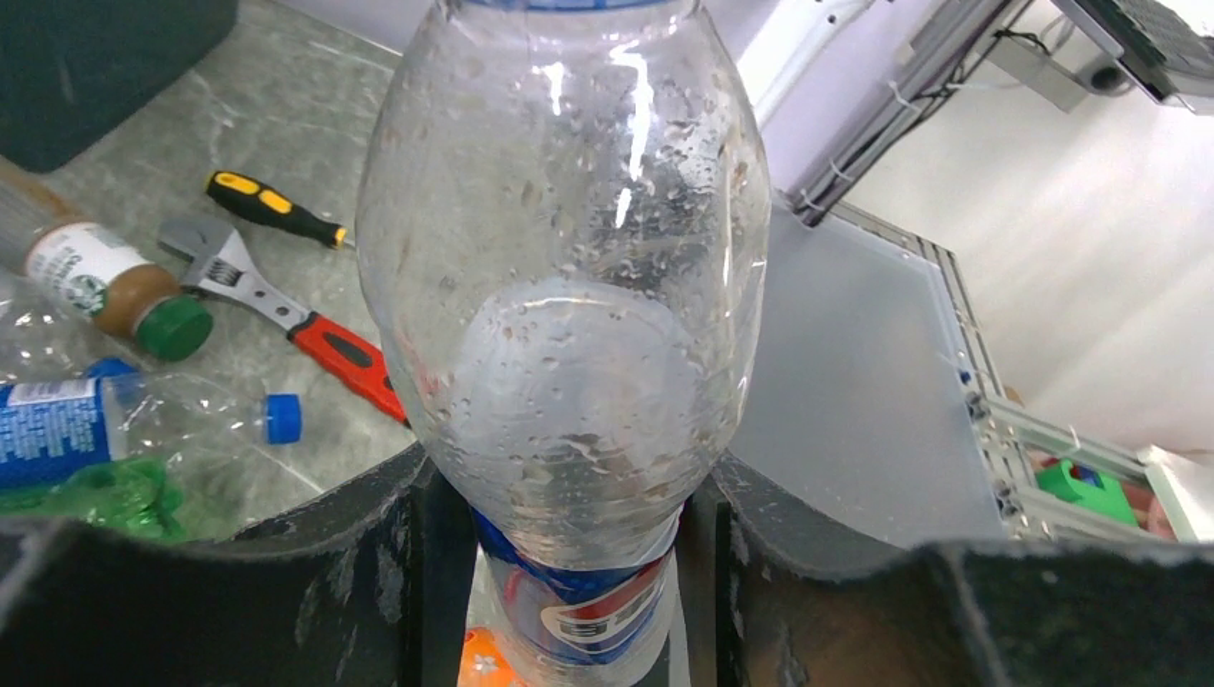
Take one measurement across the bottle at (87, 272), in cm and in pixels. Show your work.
Real span ≈ 5.3 cm
Edges: (63, 309), (114, 234)
Span in the image = √((114 − 63)² + (309 − 234)²) = 91 px
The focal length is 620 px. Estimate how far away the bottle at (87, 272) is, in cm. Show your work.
Depth = focal length × real span ÷ span in the image = 620 × 5.3 ÷ 91 = 36.1 cm
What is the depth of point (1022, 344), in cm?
123.2
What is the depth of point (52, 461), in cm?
30.7
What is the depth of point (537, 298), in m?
0.062
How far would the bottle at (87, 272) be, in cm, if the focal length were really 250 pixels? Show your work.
Depth = focal length × real span ÷ span in the image = 250 × 5.3 ÷ 91 = 14.6 cm
